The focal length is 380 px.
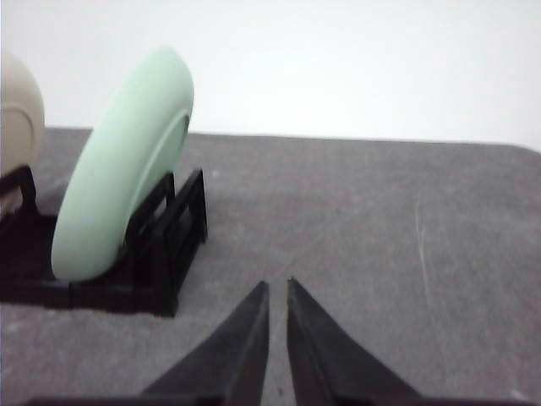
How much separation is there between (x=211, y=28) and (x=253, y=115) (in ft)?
0.526

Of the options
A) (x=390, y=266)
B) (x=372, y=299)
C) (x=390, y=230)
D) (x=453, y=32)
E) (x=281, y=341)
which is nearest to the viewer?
(x=281, y=341)

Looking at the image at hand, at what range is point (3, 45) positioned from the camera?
673 mm

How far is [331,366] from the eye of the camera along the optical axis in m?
0.076

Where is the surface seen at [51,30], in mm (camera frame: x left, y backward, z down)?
(390, -660, -296)

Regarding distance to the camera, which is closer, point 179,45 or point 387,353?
point 387,353

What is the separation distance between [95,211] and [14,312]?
0.485 feet

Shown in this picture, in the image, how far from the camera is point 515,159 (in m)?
0.639

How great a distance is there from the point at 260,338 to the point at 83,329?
0.253 metres

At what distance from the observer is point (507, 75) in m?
0.658

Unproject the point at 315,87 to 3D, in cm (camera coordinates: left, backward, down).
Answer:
(-6.8, -68.3, -20.4)

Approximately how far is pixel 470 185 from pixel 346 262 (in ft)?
0.910

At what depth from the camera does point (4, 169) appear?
34.7 centimetres

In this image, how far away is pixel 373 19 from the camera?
2.065 feet

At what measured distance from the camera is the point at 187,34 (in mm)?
654

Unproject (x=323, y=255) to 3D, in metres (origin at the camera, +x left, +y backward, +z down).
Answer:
(-0.046, -0.385, 0.054)

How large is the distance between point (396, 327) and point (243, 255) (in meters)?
0.157

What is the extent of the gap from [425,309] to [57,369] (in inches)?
11.02

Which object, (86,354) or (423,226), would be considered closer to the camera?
(86,354)

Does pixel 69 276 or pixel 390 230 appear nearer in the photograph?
pixel 69 276

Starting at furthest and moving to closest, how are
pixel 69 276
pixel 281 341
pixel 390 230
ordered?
1. pixel 390 230
2. pixel 281 341
3. pixel 69 276

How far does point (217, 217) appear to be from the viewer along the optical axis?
44.6cm

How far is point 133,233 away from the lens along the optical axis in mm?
279
